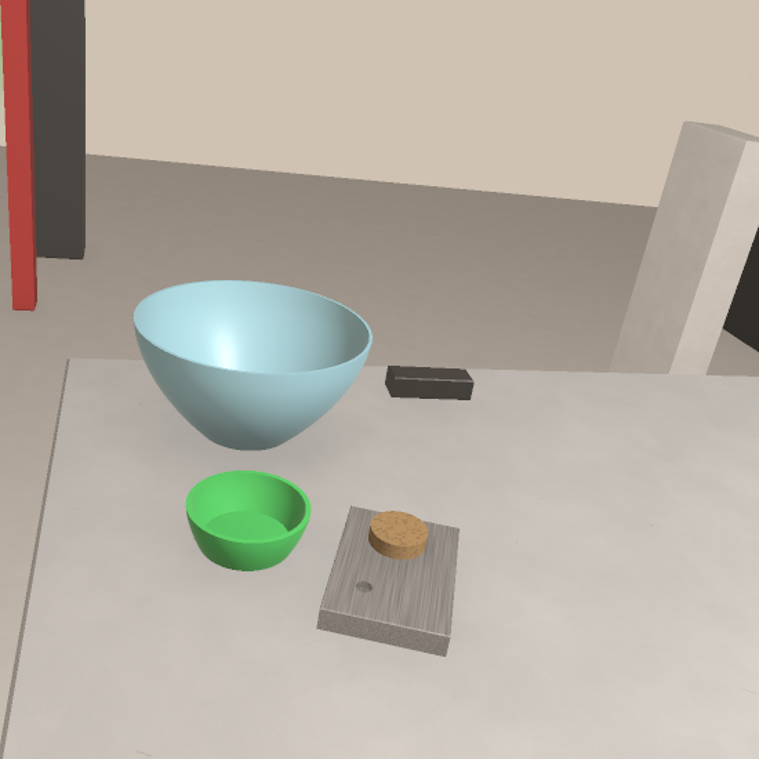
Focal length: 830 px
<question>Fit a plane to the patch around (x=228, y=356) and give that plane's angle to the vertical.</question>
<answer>36 deg</answer>
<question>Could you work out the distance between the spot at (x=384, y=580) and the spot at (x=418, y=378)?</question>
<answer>21.4 centimeters</answer>
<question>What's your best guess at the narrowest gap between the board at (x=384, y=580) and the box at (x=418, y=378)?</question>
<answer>15.4 centimeters</answer>
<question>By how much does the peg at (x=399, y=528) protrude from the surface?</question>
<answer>0.8 centimeters</answer>
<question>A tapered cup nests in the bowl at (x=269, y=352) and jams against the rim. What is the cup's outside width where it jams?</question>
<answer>13.3 centimeters</answer>
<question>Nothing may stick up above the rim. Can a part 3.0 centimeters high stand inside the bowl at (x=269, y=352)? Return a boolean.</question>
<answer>true</answer>
